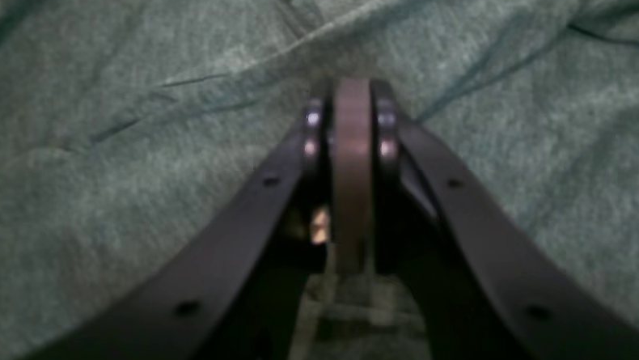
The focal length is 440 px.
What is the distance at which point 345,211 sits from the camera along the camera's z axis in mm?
92

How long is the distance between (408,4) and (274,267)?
9.8cm

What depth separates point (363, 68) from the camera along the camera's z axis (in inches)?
5.71

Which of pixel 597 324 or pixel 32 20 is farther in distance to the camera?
pixel 32 20

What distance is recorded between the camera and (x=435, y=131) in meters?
0.146

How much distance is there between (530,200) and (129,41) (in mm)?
158

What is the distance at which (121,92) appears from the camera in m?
0.175

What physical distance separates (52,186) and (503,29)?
162 mm

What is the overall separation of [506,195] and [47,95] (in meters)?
0.174

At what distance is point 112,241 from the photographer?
0.156m

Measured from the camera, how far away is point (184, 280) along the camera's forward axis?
0.065 m

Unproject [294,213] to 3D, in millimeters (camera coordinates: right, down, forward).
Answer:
(-4, 6, 84)

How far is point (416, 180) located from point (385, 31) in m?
0.073

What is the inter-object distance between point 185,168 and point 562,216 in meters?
0.125

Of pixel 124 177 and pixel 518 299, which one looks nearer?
pixel 518 299

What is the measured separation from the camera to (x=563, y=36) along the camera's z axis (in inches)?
5.45

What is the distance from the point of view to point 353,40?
141mm

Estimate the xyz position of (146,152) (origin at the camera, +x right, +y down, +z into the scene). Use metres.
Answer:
(-0.059, -0.010, 0.160)

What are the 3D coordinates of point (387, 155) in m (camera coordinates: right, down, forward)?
(0.014, -0.005, 0.091)

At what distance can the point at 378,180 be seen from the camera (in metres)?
0.092
